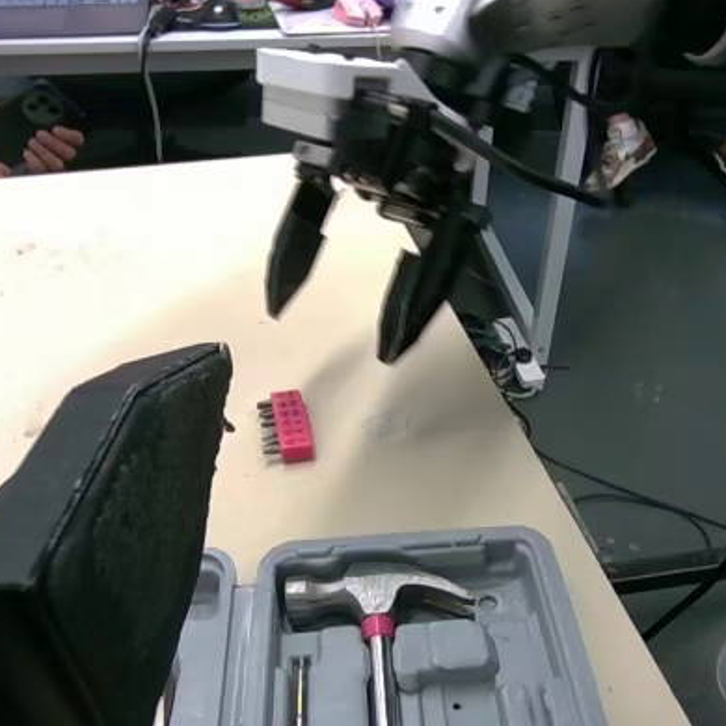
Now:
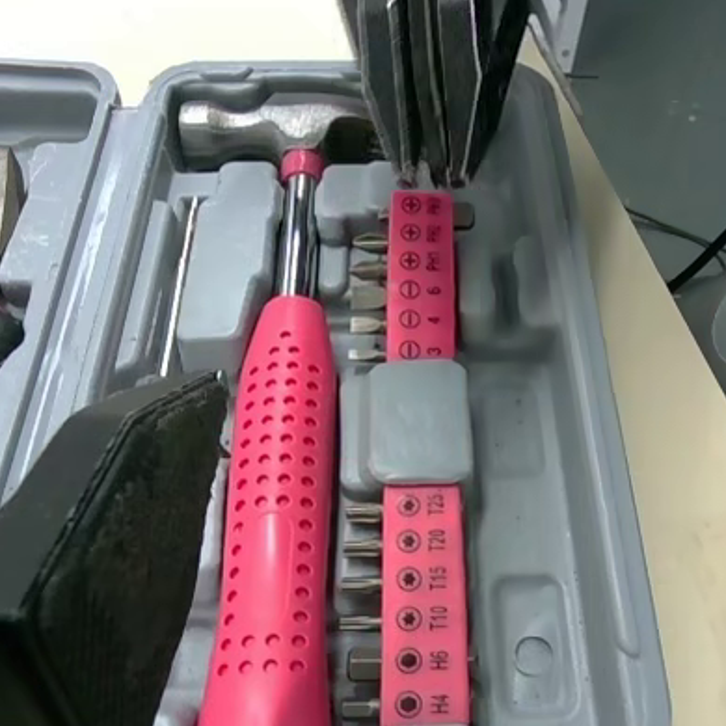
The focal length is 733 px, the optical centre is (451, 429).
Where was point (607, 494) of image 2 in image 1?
out of view
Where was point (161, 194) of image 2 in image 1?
[278, 661]
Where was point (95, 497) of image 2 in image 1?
on the gripper
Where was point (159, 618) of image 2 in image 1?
on the gripper
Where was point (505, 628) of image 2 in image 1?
out of view
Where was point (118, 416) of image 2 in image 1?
on the gripper
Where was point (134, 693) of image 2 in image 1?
on the gripper
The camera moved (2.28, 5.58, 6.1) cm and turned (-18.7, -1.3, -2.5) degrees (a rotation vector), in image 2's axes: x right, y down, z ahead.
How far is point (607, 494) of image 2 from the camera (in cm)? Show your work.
Match in image 1: out of view, so can't triangulate
Estimated depth ≈ 15.0 cm
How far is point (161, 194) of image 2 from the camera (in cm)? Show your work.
Match in image 1: (278, 661)
Lens distortion: small
With the camera's turn undone = (278, 661) rotated by (18.7, 1.3, 2.5) degrees = (299, 407)
Parallax in y = 407 - 194 = 213 px
Pixels from centre = 407 - 429 = -22 px
Depth = (focal length * move down - pixels from centre * move ahead) / parallax = (733 * 5.58 - (-22) * 6.1) / 213 = (4090.14 - (-134.2)) / 213 = 4224.34 / 213 = 19.8 cm
